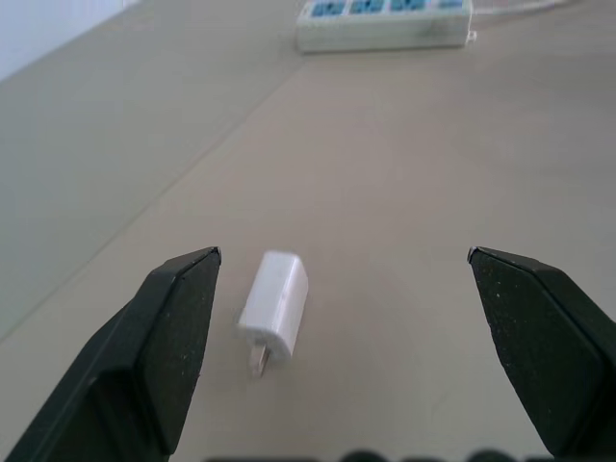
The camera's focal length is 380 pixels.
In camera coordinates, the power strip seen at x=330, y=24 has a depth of 0.392 meters.
